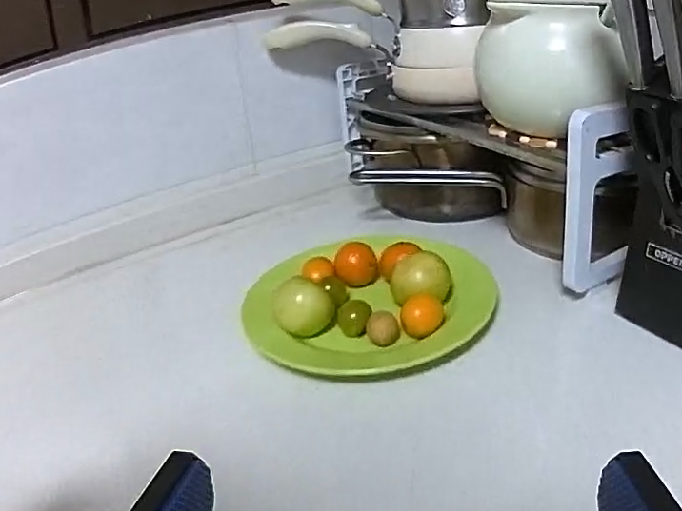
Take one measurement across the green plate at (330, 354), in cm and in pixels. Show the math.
Actual size ≈ 22.0 cm
Opposite edges: (242, 306), (496, 306)
Apparent size = 496 - 242 = 254 px
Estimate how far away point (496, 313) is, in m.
0.502
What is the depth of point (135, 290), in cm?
58.6
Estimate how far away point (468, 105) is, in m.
0.606
